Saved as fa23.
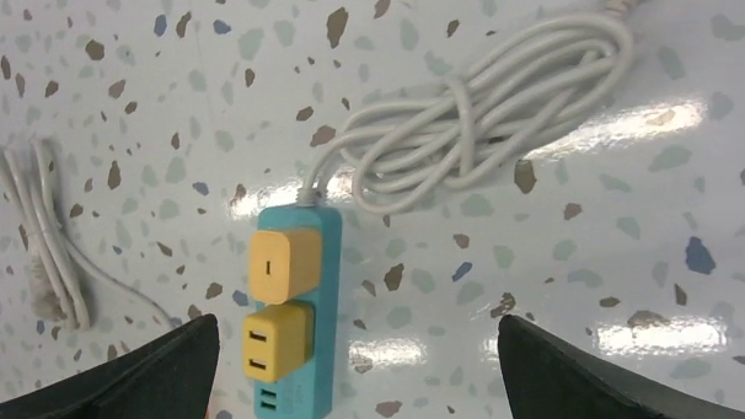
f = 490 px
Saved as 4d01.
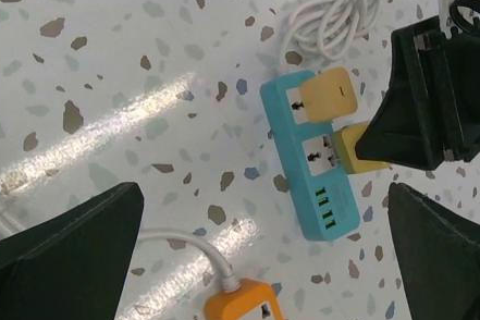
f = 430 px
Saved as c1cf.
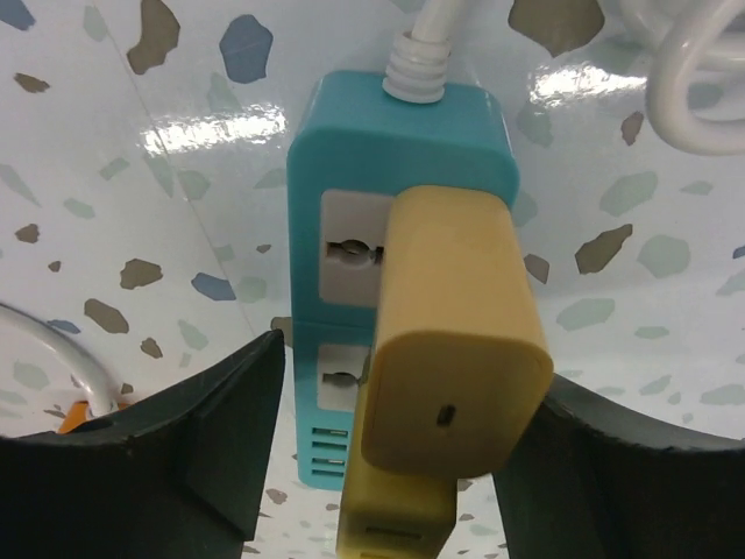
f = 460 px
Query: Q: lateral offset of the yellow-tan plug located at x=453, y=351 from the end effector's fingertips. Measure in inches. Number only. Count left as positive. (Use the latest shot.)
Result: -0.5
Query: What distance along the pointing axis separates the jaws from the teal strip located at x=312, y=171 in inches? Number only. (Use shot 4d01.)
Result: 5.6
